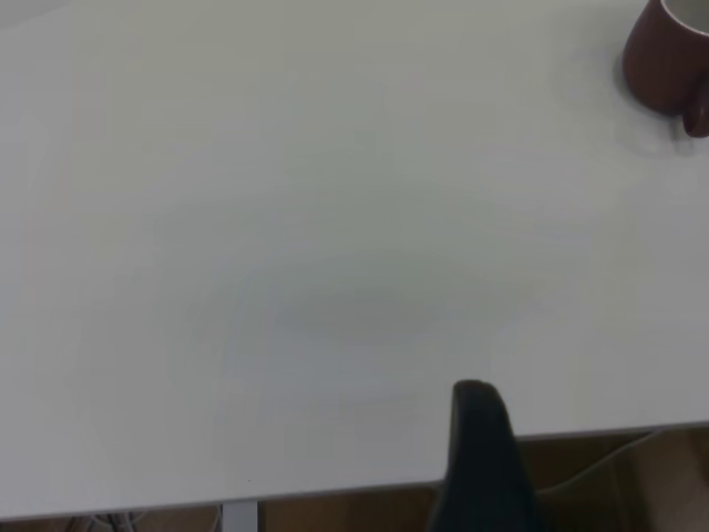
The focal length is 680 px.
> What depth does the camera see the point at [312, 174] at?
521 mm
> How far off is the point at [320, 284] from whoever took this picture?
481 mm
> Quick one: the point at [2, 272] nearer the lens than the point at [383, 452]? True or false?
false
> How far is the point at [174, 206] from where the picture was taken?
514 mm
> From where this photo was taken, how far away is the point at [573, 262]?
479 mm
> Depth to the point at [463, 308], please.
468 mm
> Estimate the true distance between the point at [383, 452] and the point at [320, 284].
125 mm
